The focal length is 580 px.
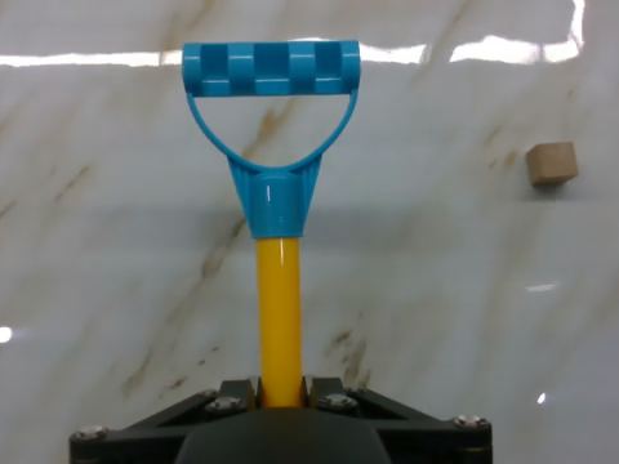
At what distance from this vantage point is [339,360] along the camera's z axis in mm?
326

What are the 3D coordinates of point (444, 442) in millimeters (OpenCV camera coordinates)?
(27, 43, 120)

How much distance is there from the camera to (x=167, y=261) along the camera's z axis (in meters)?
0.336

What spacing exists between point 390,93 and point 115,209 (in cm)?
17.8

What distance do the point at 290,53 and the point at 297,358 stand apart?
8.6 centimetres

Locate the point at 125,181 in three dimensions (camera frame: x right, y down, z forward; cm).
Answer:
(-11.0, -3.0, 34.5)

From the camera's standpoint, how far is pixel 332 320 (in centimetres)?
33.0

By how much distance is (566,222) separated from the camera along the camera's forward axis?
1.111 feet

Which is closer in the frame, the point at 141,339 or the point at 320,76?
the point at 320,76

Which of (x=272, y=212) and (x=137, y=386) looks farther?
(x=137, y=386)

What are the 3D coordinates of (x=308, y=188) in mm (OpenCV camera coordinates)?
(0, -12, 164)

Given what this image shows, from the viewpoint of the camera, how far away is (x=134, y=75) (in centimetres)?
35.6

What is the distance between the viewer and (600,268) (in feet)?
1.096

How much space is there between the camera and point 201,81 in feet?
0.545

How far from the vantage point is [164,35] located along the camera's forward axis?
0.360m

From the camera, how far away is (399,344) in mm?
328

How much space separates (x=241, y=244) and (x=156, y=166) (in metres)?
0.070

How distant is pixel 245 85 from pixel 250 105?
18.8cm

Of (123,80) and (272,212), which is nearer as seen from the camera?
(272,212)

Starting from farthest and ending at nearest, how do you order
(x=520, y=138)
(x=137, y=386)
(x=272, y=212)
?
(x=520, y=138) → (x=137, y=386) → (x=272, y=212)

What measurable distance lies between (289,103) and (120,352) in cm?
17.6

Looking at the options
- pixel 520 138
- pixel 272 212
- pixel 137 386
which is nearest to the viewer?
pixel 272 212

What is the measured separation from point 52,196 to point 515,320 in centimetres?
27.7
